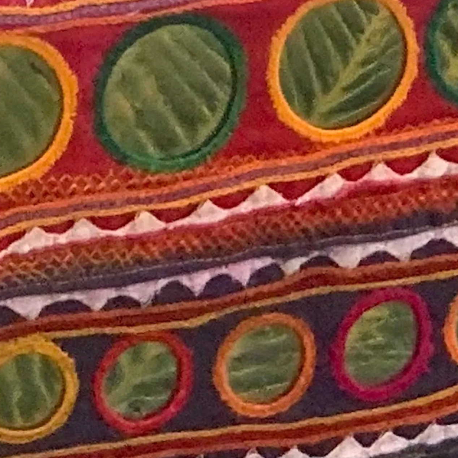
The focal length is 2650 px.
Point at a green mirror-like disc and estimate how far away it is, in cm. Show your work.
Position in the image: (170, 95)
Edges: (116, 156), (225, 30)
Size in pixels = √((225 - 116)² + (156 - 30)²) = 167 px
Actual size ≈ 5.6 cm
Depth = focal length · actual size / size in pixels = 2650 · 5.6 / 167 = 88.9 cm
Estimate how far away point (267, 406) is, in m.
0.920
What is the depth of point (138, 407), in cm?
90.7
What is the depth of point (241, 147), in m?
0.892
